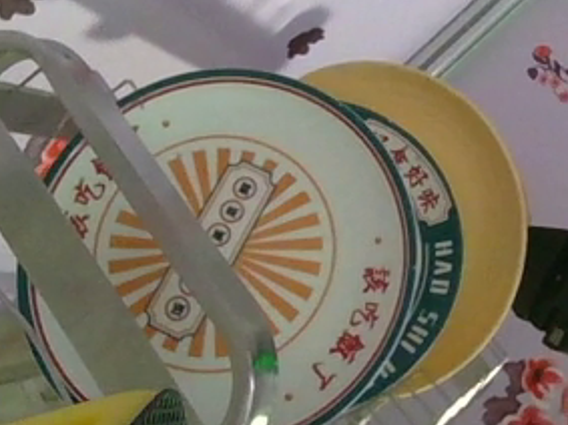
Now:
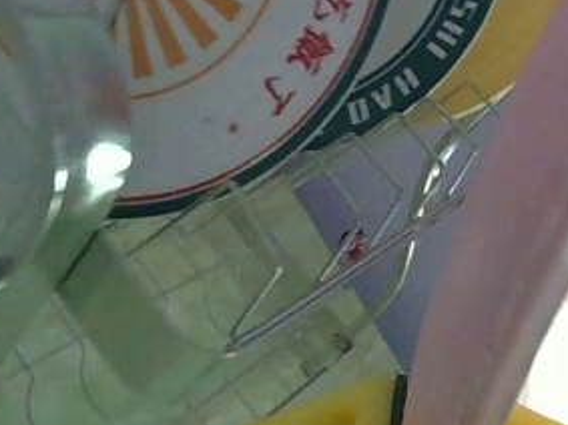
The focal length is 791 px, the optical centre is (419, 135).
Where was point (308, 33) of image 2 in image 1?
[345, 334]
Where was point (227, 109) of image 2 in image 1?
[284, 383]
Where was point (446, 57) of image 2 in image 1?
[415, 351]
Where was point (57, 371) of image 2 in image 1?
out of view
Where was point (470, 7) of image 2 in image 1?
[432, 316]
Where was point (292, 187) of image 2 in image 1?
out of view
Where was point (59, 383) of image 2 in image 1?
out of view
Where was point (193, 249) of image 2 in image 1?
out of view
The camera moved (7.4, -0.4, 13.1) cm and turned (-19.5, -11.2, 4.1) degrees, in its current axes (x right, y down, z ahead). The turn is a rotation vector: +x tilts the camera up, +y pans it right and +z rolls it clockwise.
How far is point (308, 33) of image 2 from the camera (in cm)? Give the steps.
In image 1: (345, 334)
Lens distortion: small
Corrected for the turn = (345, 334) rotated by (19.5, 11.2, -4.1) degrees = (506, 59)
Shift in x = 506 - 308 = 198 px
Pixels from centre = 506 - 419 = 87 px
Depth = (focal length * move right - pixels from centre * move ahead) / shift = (791 * 7.4 - 87 * 13.1) / 198 = (5853.4 - 1139.7) / 198 = 4713.7 / 198 = 23.8 cm
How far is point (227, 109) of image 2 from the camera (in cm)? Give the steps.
In image 1: (284, 383)
Lens distortion: small
Corrected for the turn = (284, 383) rotated by (19.5, 11.2, -4.1) degrees = (451, 107)
Shift in x = 451 - 227 = 224 px
Pixels from centre = 451 - 419 = 32 px
Depth = (focal length * move right - pixels from centre * move ahead) / shift = (791 * 7.4 - 32 * 13.1) / 224 = (5853.4 - 419.2) / 224 = 5434.2 / 224 = 24.3 cm
